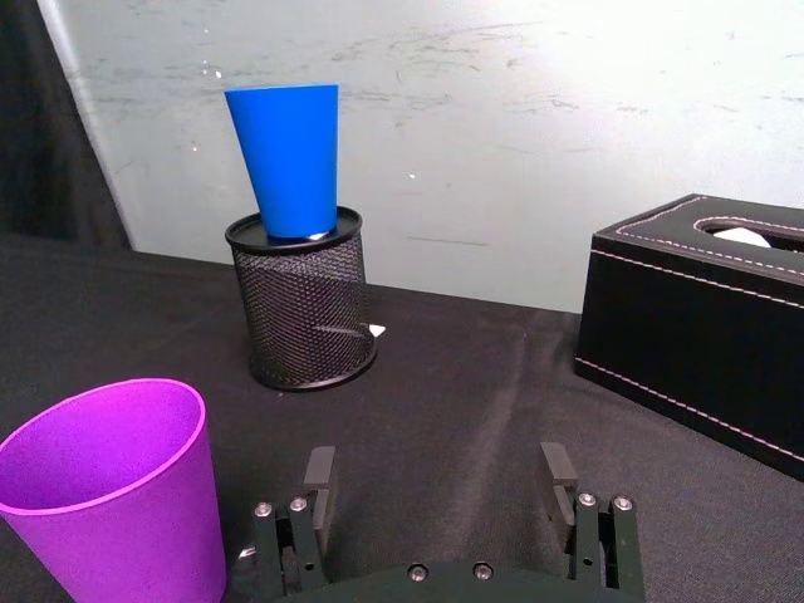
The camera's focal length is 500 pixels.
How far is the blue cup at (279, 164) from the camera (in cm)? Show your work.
Actual span ≈ 5.2 cm
Endpoints: (246, 166), (337, 161)
Span in pixels = sqrt((337 - 246)^2 + (166 - 161)^2) = 91 px
Depth = focal length * actual span / span in pixels = 500 * 5.2 / 91 = 28.6 cm
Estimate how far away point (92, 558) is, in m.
0.137
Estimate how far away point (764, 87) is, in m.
0.489
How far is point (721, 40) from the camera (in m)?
0.488
